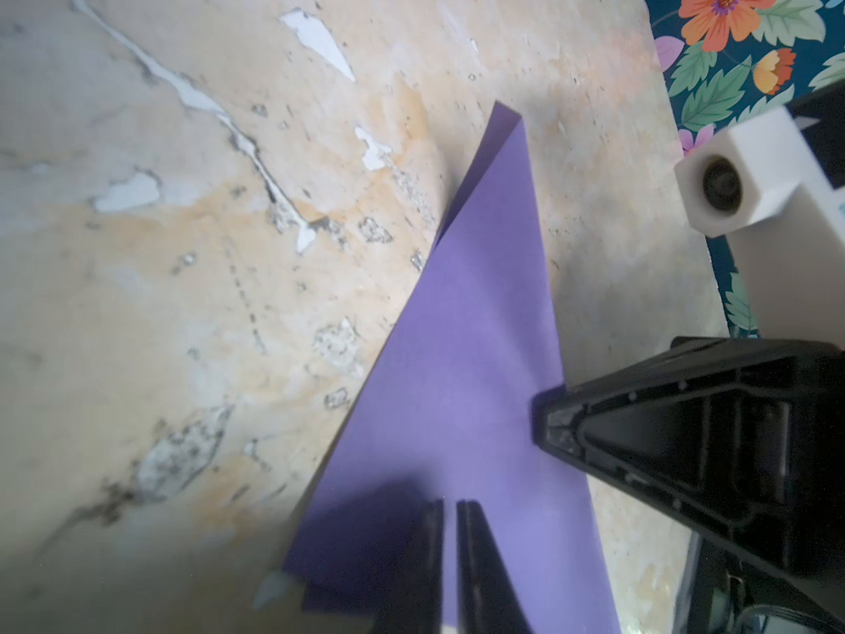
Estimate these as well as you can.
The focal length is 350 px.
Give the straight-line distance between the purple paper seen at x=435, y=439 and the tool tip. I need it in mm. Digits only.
20
